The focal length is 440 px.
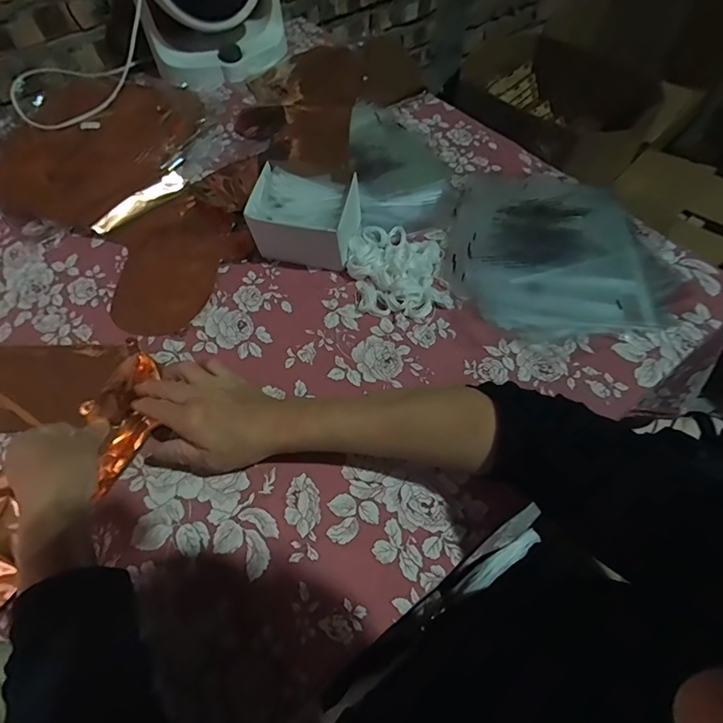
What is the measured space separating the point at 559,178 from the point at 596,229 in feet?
0.373

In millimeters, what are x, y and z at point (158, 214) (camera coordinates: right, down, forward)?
(-287, -208, 626)

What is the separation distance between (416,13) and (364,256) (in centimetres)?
106.3

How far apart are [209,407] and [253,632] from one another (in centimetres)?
18.9

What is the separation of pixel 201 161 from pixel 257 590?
2.031 ft

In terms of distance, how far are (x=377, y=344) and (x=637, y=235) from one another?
362 mm

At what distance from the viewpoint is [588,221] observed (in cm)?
57.1

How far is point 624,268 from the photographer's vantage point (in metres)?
0.521

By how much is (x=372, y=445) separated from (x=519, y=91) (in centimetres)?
154.1

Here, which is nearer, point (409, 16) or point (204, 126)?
point (204, 126)

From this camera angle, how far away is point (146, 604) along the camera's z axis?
365 mm

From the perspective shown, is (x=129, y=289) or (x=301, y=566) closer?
(x=301, y=566)

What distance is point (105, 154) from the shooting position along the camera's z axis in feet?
2.135

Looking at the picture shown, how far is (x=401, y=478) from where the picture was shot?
0.421 meters

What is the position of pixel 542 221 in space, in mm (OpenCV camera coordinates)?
(240, -185, 586)

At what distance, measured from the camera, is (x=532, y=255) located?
1.829 feet

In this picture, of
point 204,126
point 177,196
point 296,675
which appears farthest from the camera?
point 204,126

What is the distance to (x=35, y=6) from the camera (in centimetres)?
75.3

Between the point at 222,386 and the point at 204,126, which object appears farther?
the point at 204,126

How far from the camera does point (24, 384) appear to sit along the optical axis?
487 millimetres

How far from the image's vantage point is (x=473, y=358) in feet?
1.596

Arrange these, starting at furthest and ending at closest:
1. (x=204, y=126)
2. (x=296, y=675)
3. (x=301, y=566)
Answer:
(x=204, y=126), (x=301, y=566), (x=296, y=675)

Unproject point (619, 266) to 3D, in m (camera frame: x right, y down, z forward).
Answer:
(0.306, -0.113, 0.525)
